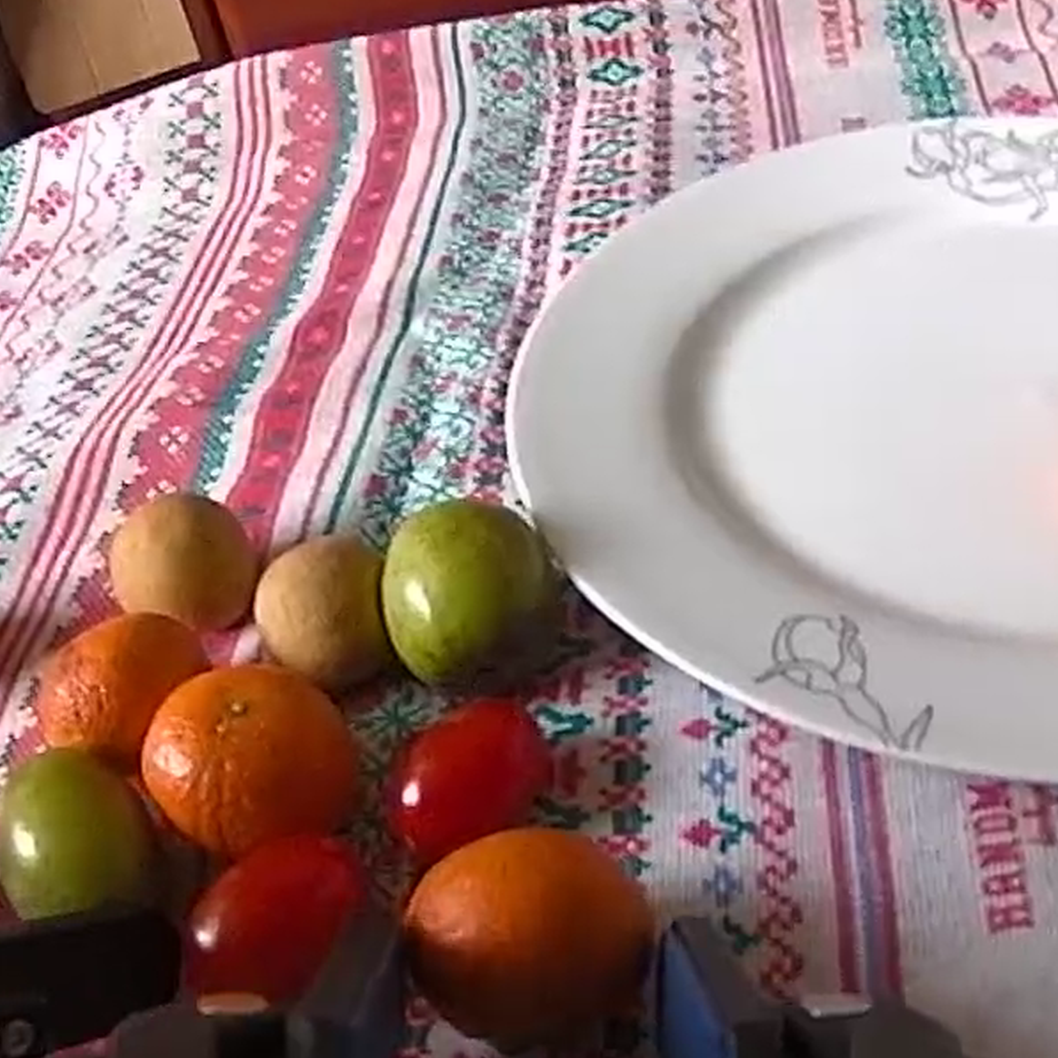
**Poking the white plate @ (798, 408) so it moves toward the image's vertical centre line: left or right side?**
Right

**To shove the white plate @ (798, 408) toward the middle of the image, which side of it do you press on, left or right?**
Right

